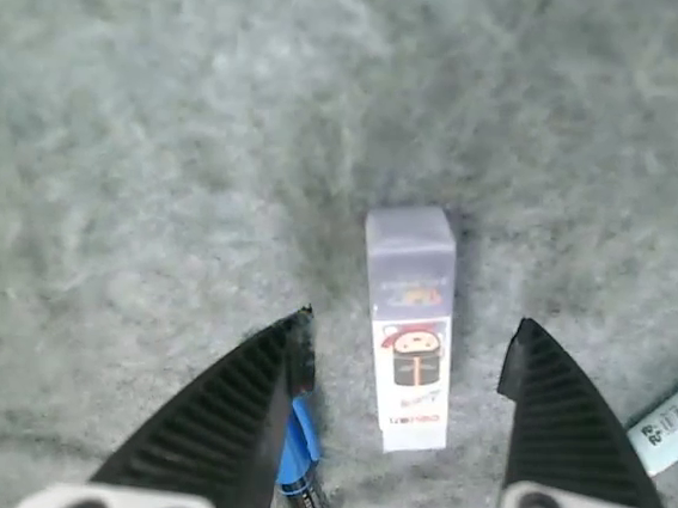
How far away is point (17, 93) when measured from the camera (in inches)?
4.02

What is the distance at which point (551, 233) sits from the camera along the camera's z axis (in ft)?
0.373

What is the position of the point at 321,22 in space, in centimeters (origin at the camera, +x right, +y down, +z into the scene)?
(-0.3, -4.0, 9.2)

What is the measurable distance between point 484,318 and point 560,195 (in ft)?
0.115

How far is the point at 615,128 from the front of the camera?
10.0 cm

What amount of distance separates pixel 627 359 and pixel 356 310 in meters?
0.069

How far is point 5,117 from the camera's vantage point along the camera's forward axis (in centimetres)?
10.5

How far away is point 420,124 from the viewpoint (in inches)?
4.01

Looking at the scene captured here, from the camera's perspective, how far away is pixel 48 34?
9.6 cm

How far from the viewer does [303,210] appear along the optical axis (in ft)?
0.371

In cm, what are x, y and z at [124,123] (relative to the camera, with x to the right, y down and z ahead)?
(-4.1, -2.5, 10.5)

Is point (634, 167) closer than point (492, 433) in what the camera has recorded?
Yes

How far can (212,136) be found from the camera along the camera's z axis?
0.345ft

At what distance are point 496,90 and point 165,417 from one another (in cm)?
8.3

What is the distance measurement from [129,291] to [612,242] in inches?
4.27

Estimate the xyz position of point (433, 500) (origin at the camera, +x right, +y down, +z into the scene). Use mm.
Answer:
(29, 76, 168)

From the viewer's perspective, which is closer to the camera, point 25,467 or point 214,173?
point 214,173

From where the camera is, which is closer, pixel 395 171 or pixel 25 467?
pixel 395 171

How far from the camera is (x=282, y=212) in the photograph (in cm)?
11.3

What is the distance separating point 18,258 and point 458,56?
103mm

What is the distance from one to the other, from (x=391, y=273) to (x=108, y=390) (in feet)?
0.290
